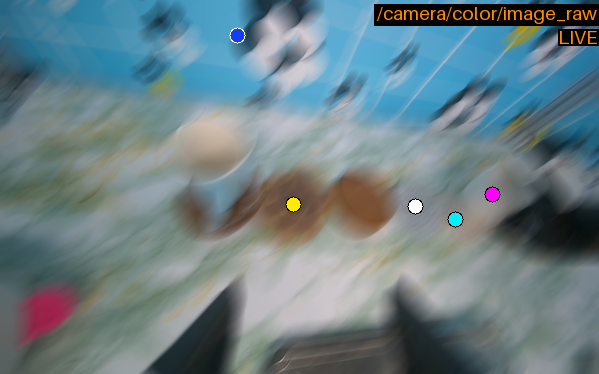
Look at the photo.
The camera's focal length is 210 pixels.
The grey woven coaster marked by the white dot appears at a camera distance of 40 cm.
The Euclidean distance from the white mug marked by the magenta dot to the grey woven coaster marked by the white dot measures 11 cm.
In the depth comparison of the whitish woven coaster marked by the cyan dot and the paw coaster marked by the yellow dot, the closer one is the paw coaster.
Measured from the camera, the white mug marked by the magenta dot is 34 cm away.
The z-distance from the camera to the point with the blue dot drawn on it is 38 cm.
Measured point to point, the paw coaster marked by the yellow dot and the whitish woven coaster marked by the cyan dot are 31 cm apart.
